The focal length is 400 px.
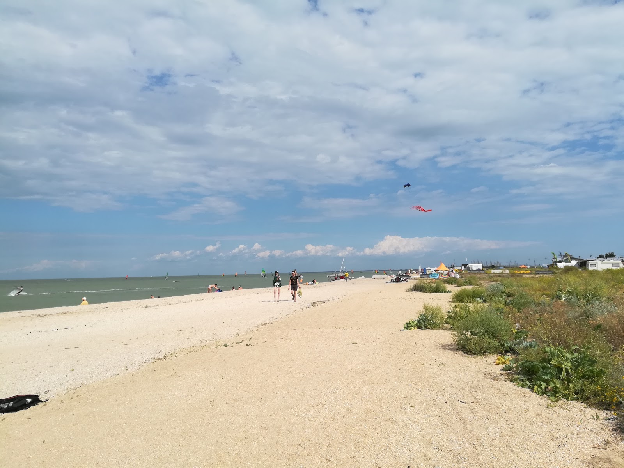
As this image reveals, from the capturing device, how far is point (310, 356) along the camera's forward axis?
834cm

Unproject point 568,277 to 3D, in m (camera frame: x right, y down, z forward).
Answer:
(14.35, 2.42, 22.28)

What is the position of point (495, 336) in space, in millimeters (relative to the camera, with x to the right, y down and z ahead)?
(3606, 2016, 7828)

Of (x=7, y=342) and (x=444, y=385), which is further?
(x=7, y=342)

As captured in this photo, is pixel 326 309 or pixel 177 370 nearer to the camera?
pixel 177 370

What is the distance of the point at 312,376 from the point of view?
272 inches

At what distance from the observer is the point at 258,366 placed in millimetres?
7898

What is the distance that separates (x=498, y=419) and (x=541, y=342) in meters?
3.32

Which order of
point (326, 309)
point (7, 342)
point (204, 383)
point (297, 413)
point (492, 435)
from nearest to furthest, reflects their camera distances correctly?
point (492, 435), point (297, 413), point (204, 383), point (7, 342), point (326, 309)

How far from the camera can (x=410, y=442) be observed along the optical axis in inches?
170

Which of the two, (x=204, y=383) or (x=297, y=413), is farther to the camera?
(x=204, y=383)

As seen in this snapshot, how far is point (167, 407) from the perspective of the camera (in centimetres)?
605

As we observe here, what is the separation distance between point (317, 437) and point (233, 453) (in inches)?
38.1

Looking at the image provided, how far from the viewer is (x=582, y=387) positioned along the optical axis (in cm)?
516

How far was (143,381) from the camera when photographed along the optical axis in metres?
7.60

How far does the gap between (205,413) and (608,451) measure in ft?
15.7

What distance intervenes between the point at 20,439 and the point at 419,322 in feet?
28.9

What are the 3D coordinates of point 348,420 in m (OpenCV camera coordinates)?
(0.46, 2.35, 5.02)

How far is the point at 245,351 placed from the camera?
9.28 m

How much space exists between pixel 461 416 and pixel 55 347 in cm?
1185

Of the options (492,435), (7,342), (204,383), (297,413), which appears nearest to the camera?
(492,435)

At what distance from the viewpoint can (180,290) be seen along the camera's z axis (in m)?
55.5

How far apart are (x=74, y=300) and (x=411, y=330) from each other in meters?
38.7
